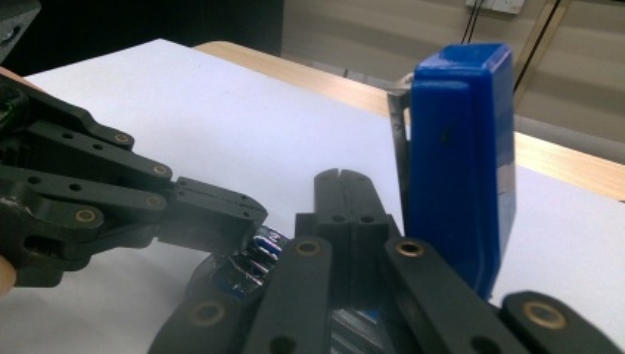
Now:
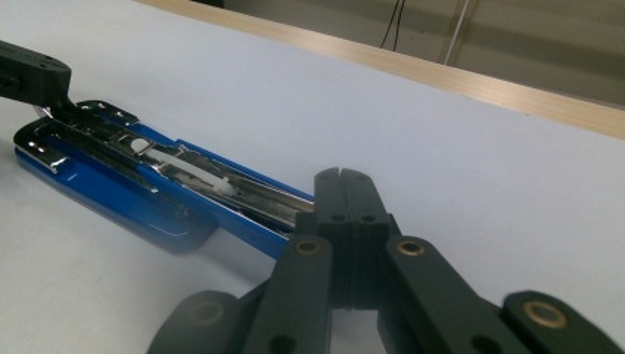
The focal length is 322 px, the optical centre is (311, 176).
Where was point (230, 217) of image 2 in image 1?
out of view
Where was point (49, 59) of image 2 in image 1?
[244, 199]
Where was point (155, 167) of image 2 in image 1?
out of view
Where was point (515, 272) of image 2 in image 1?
out of view
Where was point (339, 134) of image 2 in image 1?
[552, 282]
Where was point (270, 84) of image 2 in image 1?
hidden
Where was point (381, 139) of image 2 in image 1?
[610, 294]
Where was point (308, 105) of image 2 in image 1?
hidden
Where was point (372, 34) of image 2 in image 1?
hidden
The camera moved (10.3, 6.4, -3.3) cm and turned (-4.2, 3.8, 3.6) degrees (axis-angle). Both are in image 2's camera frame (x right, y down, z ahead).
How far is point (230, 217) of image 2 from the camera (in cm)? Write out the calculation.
Same point in image 1: out of view, so can't triangulate
Depth by eye ≈ 12.6 cm
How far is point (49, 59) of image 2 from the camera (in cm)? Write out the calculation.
Same point in image 1: (244, 199)
Lens distortion: small
Corrected for the turn = (244, 199) rotated by (4.2, -3.8, -3.6) degrees = (222, 180)
Parallax in x = 222 − 49 = 173 px
Pixels from centre = 222 − 311 = -89 px
Depth = (focal length × move right − pixels from centre × move ahead) / parallax = (322 × 10.3 − (-89) × (-3.3)) / 173 = (3316.6 − 293.7) / 173 = 3022.9 / 173 = 17.5 cm
